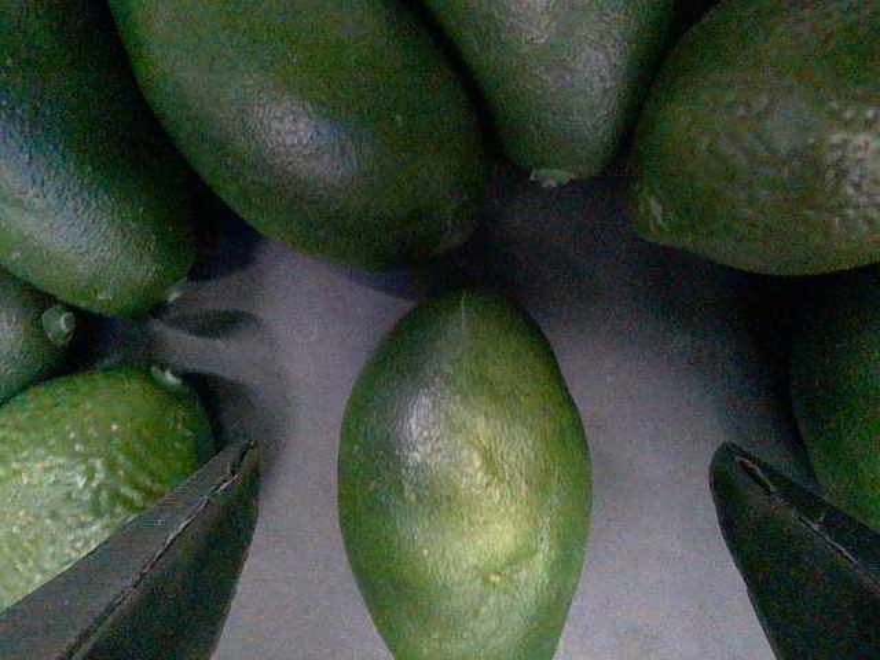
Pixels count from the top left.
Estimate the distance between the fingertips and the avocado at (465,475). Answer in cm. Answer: 0.6 centimetres
